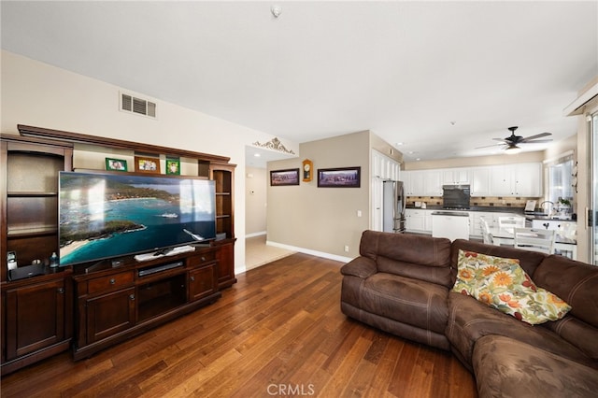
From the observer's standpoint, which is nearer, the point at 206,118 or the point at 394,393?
the point at 394,393

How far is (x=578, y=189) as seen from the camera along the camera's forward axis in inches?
98.4

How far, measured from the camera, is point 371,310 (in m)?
2.12

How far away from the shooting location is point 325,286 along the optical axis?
317 cm

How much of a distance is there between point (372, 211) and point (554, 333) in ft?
9.15

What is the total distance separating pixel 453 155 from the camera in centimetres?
643

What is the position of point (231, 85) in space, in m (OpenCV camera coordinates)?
(-0.78, -1.31, 2.38)

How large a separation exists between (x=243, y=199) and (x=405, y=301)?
287 cm

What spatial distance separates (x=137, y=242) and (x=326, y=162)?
11.7 ft

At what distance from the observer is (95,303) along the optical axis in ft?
6.01

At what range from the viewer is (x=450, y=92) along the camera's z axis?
2.54 metres

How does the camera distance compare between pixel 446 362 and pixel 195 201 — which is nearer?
pixel 446 362

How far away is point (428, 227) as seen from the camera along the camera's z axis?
6.85 metres

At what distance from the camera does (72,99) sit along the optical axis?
2.13m

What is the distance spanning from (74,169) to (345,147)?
3.98 m

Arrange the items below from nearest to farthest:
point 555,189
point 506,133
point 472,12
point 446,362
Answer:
point 472,12
point 446,362
point 506,133
point 555,189

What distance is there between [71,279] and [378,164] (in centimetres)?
481

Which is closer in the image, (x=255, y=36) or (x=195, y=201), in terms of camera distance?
(x=255, y=36)

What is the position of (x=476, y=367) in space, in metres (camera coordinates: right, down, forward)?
(1.12, 1.07, 1.31)

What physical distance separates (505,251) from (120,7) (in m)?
3.77

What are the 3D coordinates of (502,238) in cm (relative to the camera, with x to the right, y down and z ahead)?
(305, 60, 309)

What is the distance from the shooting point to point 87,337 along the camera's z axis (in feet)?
5.85

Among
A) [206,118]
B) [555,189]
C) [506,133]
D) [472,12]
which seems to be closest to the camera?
[472,12]
